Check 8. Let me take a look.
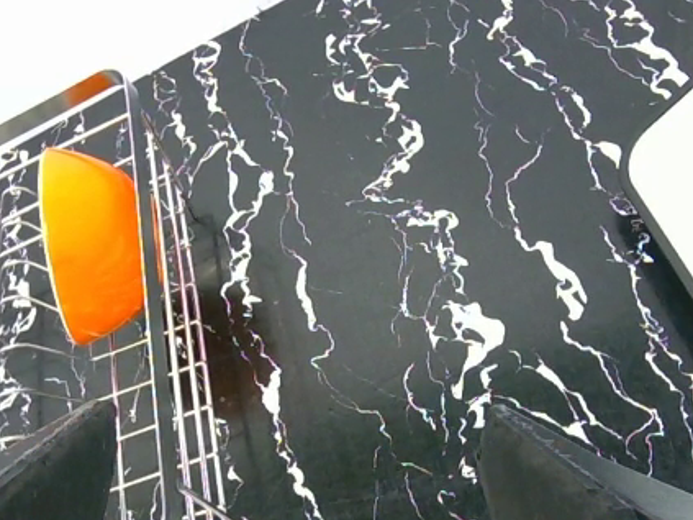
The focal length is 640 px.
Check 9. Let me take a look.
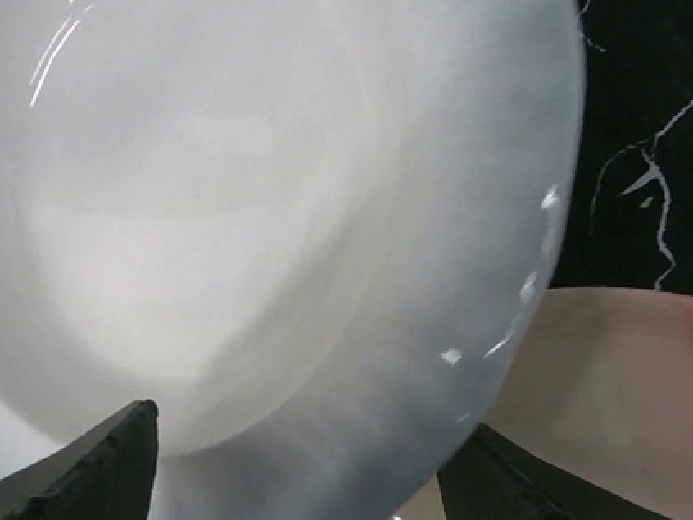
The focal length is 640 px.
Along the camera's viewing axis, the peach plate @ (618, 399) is 0.136 meters out.
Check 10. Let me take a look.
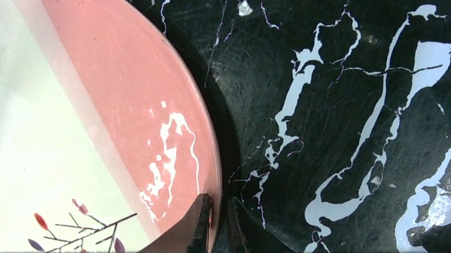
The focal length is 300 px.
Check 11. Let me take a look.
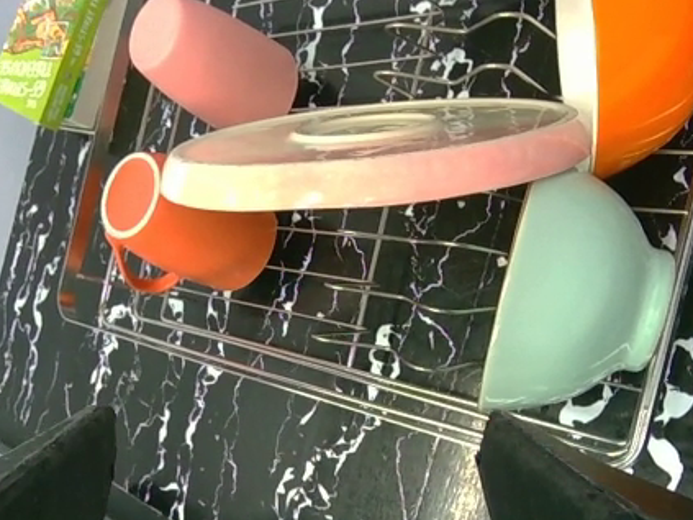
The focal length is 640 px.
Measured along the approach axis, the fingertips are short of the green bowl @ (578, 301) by 0.086 meters.
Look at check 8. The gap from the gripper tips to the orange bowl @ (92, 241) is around 0.230 meters.
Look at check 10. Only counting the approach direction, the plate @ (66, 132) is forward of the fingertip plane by 0.041 meters.
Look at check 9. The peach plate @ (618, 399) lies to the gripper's right.
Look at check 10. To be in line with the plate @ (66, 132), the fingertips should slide 0.086 meters left.
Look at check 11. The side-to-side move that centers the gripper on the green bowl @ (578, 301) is 0.109 meters right.
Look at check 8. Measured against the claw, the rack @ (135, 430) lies left.
